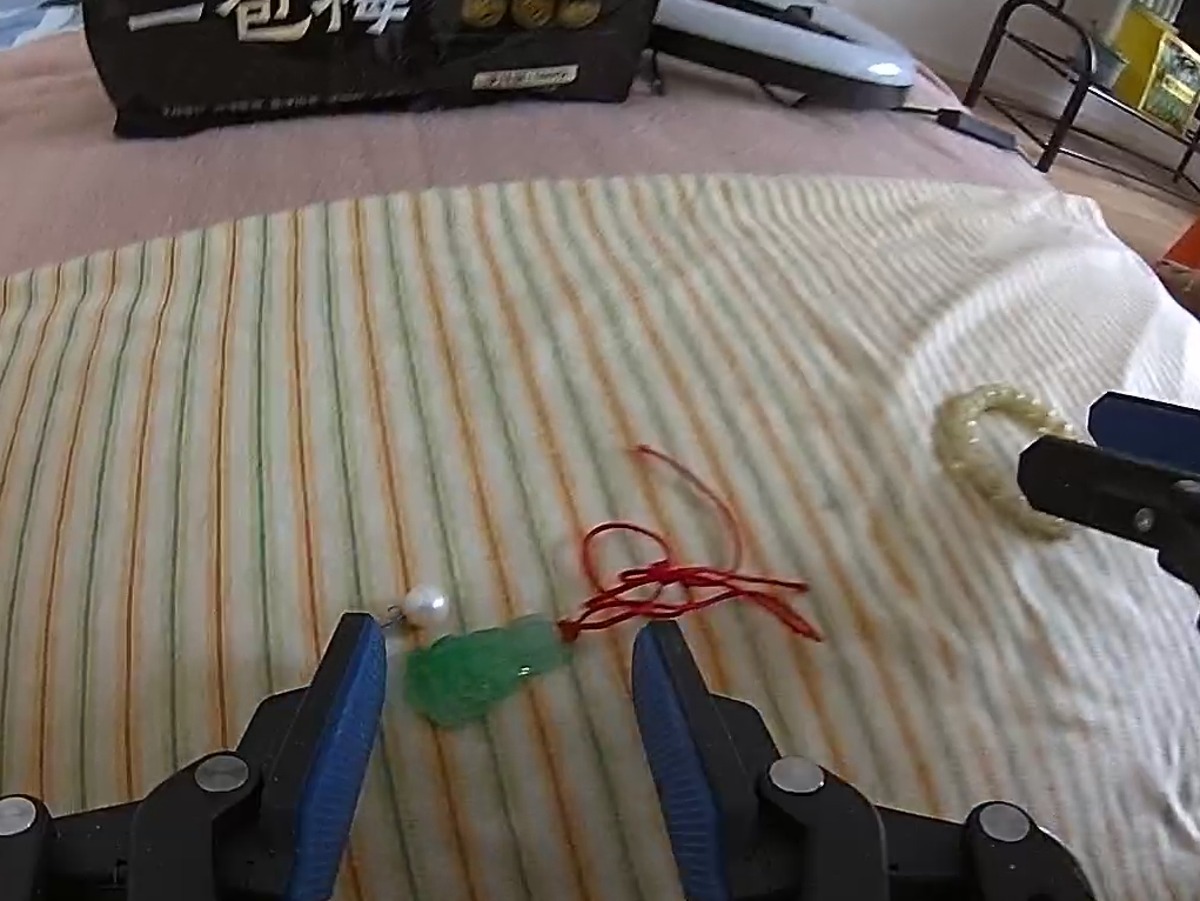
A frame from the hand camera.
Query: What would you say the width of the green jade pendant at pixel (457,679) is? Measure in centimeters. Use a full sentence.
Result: A grasp on the green jade pendant at pixel (457,679) requires a jaw opening of about 1.4 centimeters.
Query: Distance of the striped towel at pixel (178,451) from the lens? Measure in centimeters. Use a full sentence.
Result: The estimated depth of the striped towel at pixel (178,451) from the camera is 15.3 centimeters.
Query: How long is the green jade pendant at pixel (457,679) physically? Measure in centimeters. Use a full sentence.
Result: Physically, the green jade pendant at pixel (457,679) is about 3.1 centimeters in length.
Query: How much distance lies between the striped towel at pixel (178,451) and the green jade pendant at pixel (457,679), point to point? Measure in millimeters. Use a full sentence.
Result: The distance of the striped towel at pixel (178,451) from the green jade pendant at pixel (457,679) is about 82 millimeters.
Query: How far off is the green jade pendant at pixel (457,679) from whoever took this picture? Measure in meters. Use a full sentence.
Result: The green jade pendant at pixel (457,679) has a depth from the camera of 0.128 meters.
